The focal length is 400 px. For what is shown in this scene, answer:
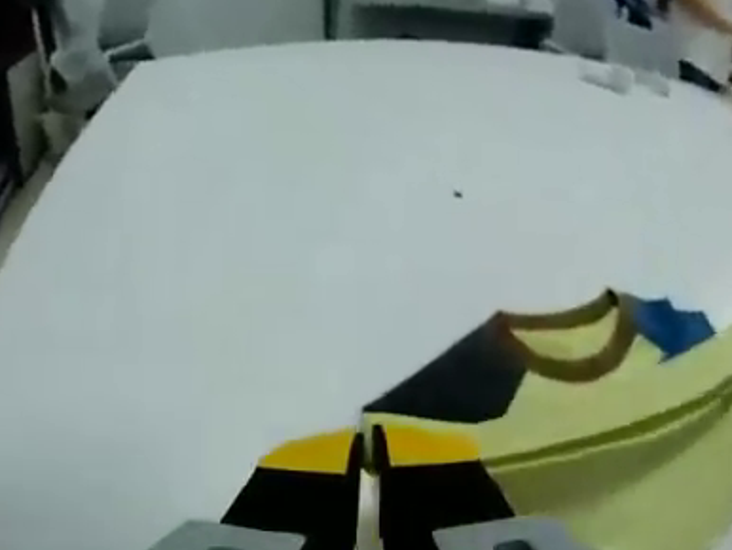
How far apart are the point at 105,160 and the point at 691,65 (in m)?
1.886

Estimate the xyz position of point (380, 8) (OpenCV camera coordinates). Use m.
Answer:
(0.084, -1.542, 1.978)

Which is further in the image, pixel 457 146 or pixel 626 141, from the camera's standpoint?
pixel 626 141

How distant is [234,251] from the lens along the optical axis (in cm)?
32.3

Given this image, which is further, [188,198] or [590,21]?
[590,21]

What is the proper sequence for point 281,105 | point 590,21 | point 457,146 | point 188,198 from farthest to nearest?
1. point 590,21
2. point 281,105
3. point 457,146
4. point 188,198

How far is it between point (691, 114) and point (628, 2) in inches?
102.38

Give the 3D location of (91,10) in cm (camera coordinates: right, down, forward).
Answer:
(-143.1, -132.7, 137.8)

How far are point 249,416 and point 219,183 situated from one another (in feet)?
0.832

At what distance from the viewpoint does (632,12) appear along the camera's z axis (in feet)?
7.245

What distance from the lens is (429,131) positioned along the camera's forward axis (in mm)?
485

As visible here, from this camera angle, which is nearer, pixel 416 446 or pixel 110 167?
pixel 416 446

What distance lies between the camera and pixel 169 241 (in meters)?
0.326

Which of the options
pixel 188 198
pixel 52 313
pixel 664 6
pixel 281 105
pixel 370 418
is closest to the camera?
pixel 370 418

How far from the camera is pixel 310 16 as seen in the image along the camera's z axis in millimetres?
2060

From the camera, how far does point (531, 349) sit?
26.5 centimetres

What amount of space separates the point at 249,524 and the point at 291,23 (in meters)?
2.568

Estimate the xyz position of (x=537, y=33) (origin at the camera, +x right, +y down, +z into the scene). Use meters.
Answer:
(1.119, -1.535, 2.087)

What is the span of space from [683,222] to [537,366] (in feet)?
1.130

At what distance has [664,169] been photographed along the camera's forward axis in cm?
48.8

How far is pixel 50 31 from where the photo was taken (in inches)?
52.26

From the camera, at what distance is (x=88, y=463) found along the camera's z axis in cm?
18.8

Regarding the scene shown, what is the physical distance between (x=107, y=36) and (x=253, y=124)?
1722mm
